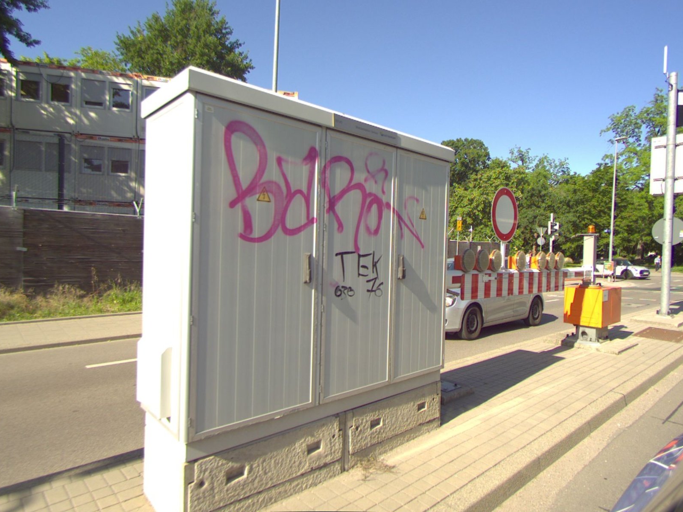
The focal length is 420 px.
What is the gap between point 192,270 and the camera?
6.31 ft

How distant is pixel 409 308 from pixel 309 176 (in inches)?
229

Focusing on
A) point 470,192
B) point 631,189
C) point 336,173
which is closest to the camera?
point 336,173

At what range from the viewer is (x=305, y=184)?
7.87 ft

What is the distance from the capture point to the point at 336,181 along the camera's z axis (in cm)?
256

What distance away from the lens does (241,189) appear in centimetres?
215

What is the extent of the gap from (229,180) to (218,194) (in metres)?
0.11

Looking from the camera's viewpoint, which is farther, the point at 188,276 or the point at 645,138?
the point at 645,138

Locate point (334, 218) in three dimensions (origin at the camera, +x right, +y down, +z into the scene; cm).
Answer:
(-4, -22, 257)

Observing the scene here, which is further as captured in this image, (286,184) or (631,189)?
(631,189)

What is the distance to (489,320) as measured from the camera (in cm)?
796

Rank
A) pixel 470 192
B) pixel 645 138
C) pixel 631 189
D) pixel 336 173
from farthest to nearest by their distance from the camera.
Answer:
1. pixel 645 138
2. pixel 631 189
3. pixel 470 192
4. pixel 336 173

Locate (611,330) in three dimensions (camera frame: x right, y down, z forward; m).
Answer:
(4.76, 1.26, 7.73)

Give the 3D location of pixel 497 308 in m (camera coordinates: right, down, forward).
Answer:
(2.90, 0.94, 8.05)

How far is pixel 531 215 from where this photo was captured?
47626 mm

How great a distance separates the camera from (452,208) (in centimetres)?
336

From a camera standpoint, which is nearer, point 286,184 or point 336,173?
point 286,184

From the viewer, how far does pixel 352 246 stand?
2.67m

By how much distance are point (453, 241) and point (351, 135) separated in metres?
1.27

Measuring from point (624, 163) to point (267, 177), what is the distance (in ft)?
207

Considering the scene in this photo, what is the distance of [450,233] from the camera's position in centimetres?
351

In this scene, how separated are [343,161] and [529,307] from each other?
7.71 metres

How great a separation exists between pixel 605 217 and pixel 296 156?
176 ft
